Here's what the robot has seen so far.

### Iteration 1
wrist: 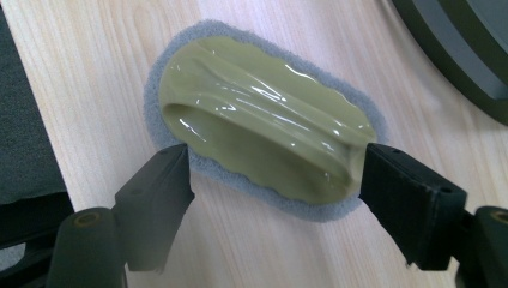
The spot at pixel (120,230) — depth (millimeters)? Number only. 66
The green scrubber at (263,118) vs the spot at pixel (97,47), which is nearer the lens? green scrubber at (263,118)
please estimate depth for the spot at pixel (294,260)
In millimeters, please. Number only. 164

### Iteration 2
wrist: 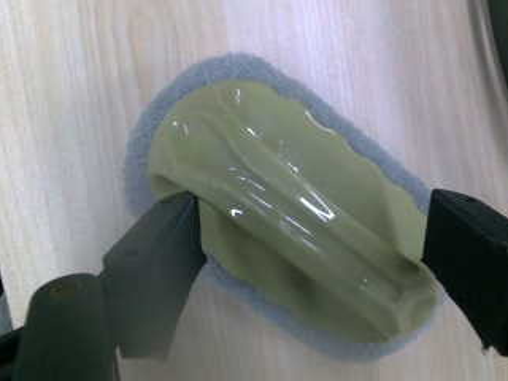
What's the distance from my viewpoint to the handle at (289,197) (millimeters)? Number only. 92
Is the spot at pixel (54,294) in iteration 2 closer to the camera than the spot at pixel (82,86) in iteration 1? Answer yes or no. Yes
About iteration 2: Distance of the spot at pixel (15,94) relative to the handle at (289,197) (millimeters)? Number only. 125

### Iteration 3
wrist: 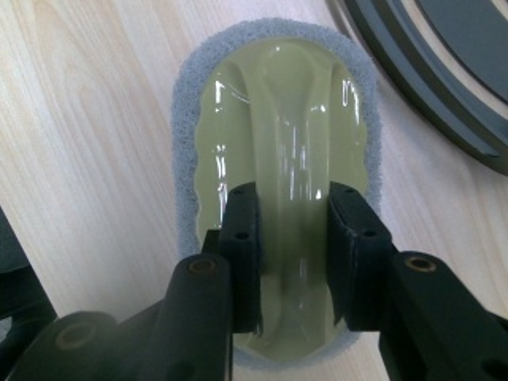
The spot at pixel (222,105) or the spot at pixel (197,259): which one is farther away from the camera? spot at pixel (222,105)
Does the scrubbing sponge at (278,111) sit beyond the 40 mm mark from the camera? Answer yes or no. Yes
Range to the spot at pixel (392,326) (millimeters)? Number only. 71
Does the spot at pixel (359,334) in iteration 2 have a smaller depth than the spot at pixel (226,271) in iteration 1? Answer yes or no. Yes
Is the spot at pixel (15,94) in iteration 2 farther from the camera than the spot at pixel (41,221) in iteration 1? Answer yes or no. No

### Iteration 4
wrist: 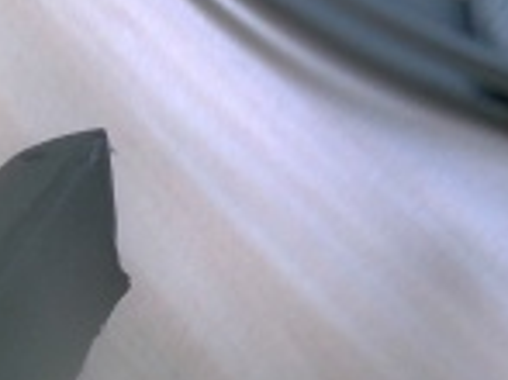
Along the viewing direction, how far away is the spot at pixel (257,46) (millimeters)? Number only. 177
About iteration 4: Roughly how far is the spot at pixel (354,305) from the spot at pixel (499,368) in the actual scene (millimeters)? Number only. 35
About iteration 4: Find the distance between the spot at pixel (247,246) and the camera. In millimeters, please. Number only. 173
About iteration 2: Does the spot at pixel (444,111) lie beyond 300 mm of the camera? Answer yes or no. No
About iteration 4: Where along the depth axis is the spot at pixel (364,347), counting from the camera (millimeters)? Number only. 169
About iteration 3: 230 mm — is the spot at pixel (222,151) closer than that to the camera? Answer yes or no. Yes
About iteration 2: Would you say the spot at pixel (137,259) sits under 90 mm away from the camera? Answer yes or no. Yes
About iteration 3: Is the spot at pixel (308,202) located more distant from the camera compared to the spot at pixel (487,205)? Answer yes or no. No
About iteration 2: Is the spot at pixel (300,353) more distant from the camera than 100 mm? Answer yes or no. Yes
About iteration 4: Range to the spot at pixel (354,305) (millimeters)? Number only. 170
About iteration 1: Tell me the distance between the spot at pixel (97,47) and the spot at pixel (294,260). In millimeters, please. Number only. 177
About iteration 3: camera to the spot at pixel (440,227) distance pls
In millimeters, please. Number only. 202
